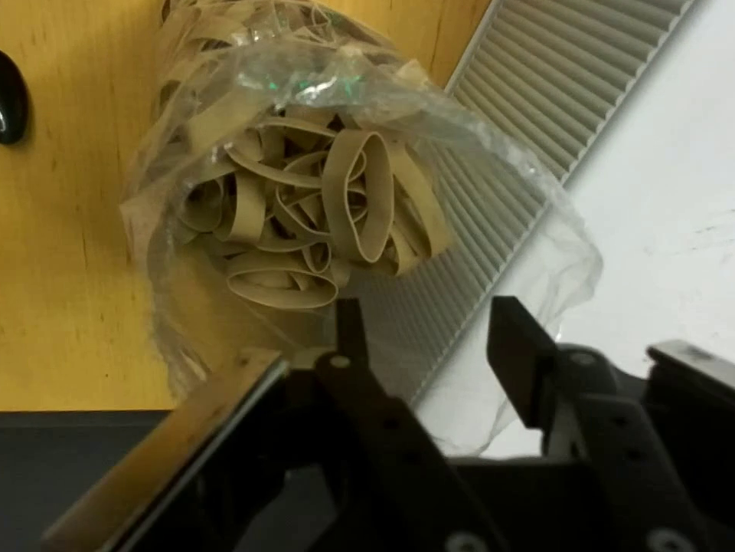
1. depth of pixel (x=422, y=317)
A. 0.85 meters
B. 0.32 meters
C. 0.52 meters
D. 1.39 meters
B
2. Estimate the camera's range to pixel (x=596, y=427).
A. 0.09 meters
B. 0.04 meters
A
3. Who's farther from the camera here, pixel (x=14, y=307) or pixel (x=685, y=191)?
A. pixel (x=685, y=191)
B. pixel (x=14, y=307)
B
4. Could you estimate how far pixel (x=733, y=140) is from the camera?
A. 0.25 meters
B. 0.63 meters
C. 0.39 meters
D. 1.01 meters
A
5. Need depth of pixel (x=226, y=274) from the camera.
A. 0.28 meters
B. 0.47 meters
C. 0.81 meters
A
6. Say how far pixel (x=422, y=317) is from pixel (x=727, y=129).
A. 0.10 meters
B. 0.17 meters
B
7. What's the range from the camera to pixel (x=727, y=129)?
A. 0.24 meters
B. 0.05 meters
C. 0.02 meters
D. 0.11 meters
A
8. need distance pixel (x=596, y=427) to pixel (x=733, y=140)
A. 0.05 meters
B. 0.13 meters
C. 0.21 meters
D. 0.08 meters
C
